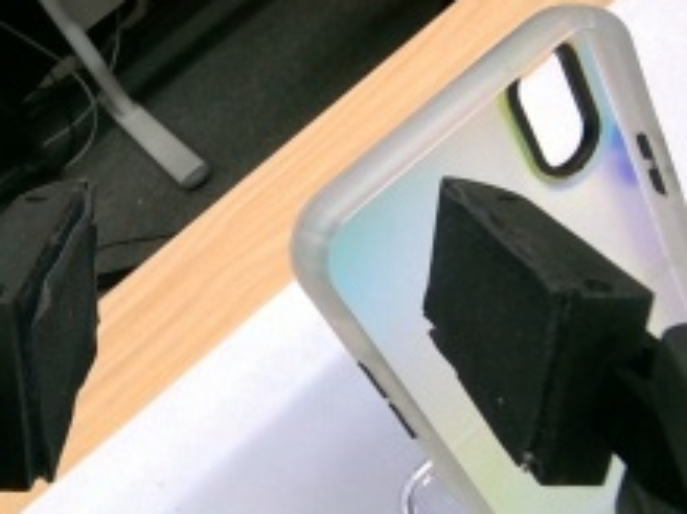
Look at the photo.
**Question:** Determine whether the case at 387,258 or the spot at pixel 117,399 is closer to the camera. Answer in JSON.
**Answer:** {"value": "case at 387,258"}

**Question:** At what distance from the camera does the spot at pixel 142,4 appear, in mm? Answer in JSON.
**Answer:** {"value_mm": 1885}

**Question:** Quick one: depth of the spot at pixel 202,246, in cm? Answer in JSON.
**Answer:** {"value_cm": 35.5}

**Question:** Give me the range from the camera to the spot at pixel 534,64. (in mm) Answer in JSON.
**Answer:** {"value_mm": 128}

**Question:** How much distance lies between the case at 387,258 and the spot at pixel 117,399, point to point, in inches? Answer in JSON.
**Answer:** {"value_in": 9.0}

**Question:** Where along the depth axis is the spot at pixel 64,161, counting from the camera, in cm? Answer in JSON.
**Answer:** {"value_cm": 155.3}

